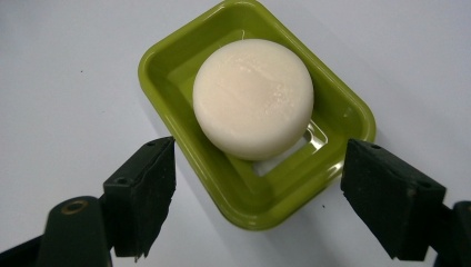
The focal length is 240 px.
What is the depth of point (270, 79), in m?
0.122
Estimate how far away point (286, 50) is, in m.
0.128
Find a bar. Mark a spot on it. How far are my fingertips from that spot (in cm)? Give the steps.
Where the fingertips would meet: pixel (254, 152), depth ~ 11.2 cm
Bar: pixel (252, 97), depth ~ 12.1 cm
Forward = object depth - fingertip depth = 12.1 - 11.2 = 0.9 cm
Right of the fingertips ~ 0.0 cm
Down from the fingertips ~ -2.7 cm
Distance = sqrt(forward**2 + right**2 + down**2) = sqrt(0.9**2 + 0.0**2 + (-2.7)**2) = 2.8 cm
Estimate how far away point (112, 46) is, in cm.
20.6
